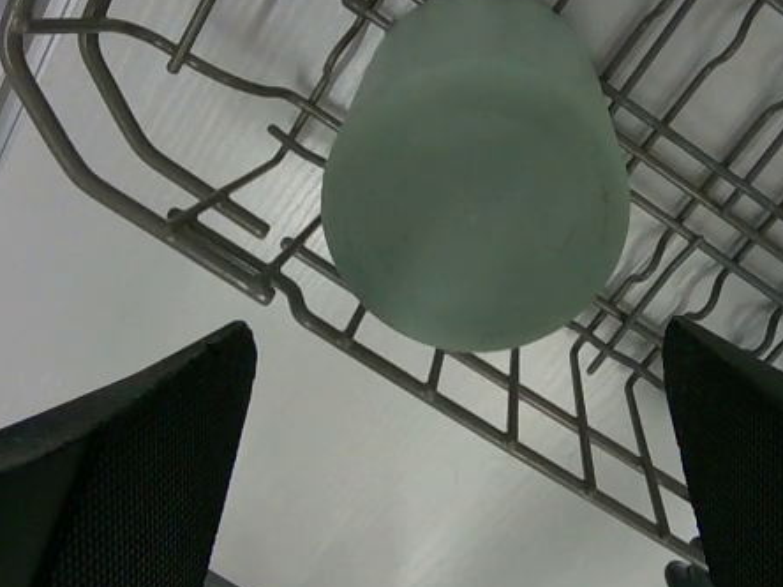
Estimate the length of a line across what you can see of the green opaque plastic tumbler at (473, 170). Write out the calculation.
Actual size: about 5.7 cm
Endpoints: (327, 170), (625, 170)
Size in pixels = 625 - 327 = 298 px
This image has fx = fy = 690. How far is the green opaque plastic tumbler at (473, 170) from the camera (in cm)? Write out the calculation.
Distance = focal length * actual size / size in pixels = 690 * 5.7 / 298 = 13.2 cm
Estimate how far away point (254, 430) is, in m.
0.33
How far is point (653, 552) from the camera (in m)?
0.33
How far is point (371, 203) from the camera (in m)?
0.13
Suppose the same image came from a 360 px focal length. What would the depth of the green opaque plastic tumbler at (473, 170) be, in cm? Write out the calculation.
Distance = focal length * actual size / size in pixels = 360 * 5.7 / 298 = 6.9 cm
